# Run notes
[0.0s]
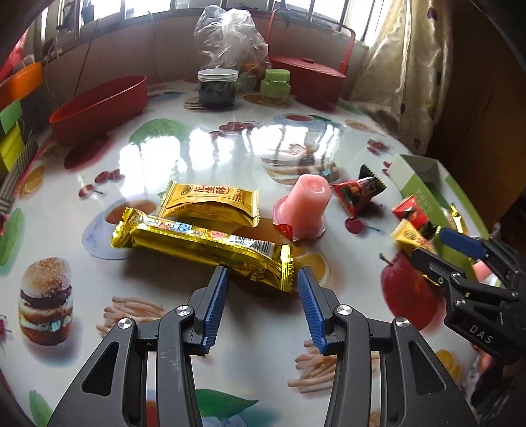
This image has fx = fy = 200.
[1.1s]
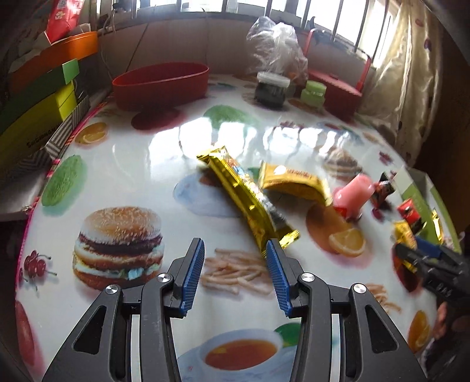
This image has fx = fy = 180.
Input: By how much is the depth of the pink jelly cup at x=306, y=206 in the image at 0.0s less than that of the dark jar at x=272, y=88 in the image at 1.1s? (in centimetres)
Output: 16.8
